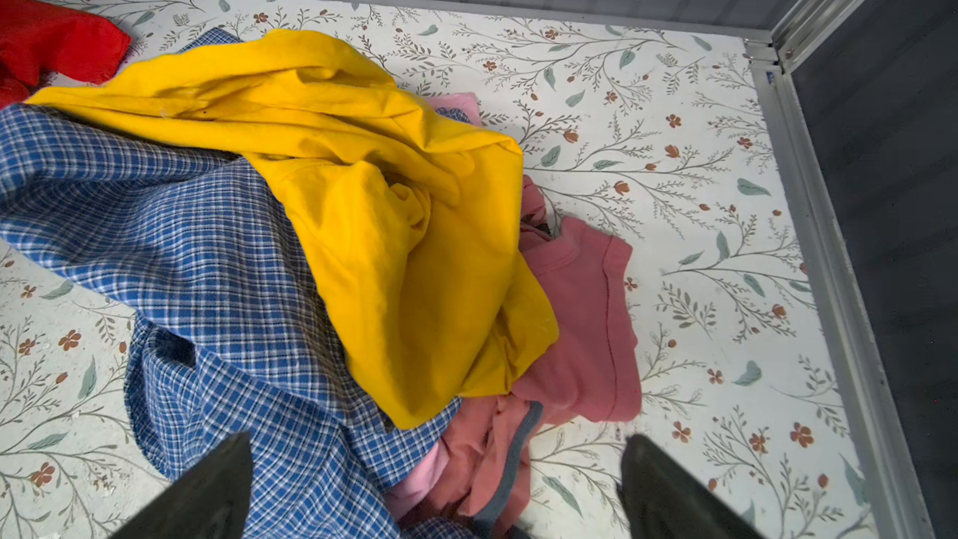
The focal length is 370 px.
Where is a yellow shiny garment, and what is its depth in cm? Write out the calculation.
Pixel: (385, 207)
Edge pixels: (190, 52), (539, 356)
Apparent size = √((539 - 190)² + (356 - 52)²) = 463 px
True size ≈ 24.0 cm
Depth = focal length × true size / apparent size = 370 × 24.0 / 463 = 19.2 cm
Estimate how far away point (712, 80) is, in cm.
43.1
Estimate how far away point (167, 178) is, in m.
0.214
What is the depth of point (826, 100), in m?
0.441
